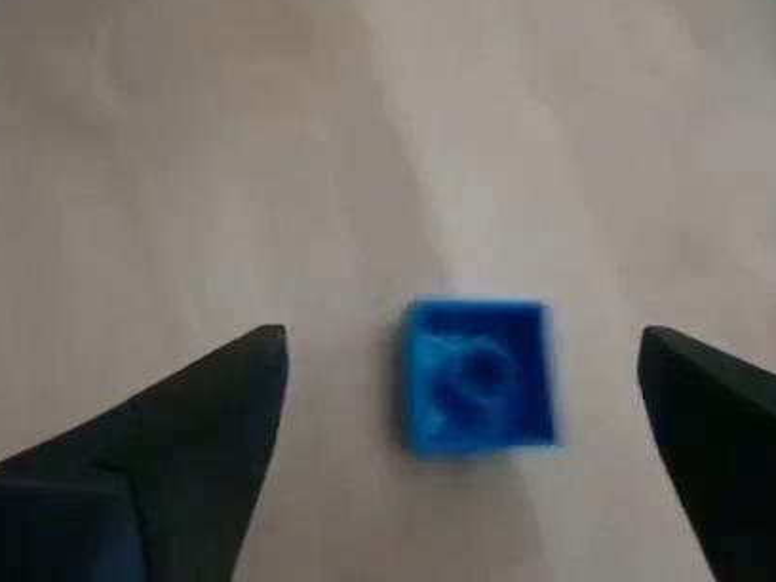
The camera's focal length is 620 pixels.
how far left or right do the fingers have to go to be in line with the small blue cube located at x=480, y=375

Right by 6 millimeters.

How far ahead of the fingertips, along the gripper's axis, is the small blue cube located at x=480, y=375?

21 millimeters.

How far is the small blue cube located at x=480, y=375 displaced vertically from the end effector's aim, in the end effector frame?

Down by 20 millimeters.

